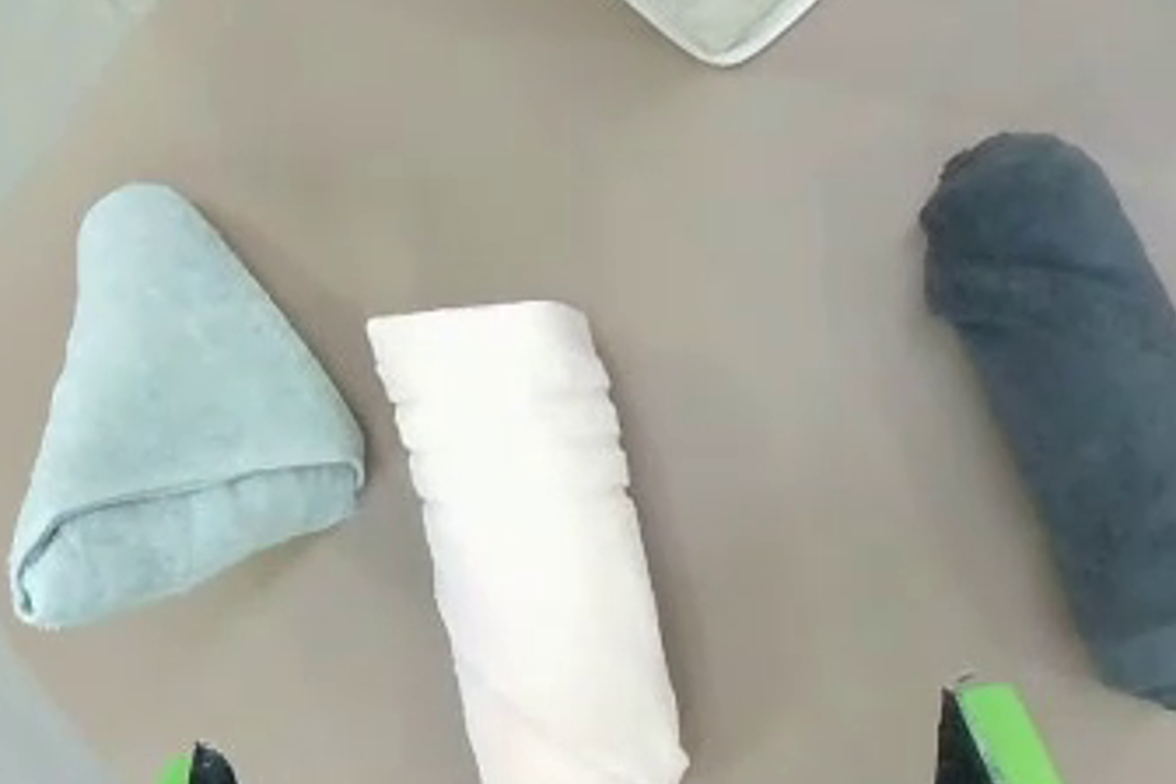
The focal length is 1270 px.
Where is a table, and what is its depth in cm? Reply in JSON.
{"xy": [740, 222], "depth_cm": 49.7}
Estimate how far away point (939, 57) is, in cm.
46.4
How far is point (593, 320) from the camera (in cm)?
52.1
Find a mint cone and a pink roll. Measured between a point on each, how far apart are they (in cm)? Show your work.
Mint cone: pixel (176, 407), depth ≈ 46.1 cm
Pink roll: pixel (533, 579), depth ≈ 45.9 cm
Difference across the image ≈ 14.6 cm
Depth difference = 46.1 - 45.9 = 0.2 cm
Distance = √(difference across the image² + depth difference²) = √(14.6² + 0.2²) = 14.6 cm
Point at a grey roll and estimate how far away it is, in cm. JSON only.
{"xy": [1104, 407], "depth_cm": 38.3}
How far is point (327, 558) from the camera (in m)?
0.57
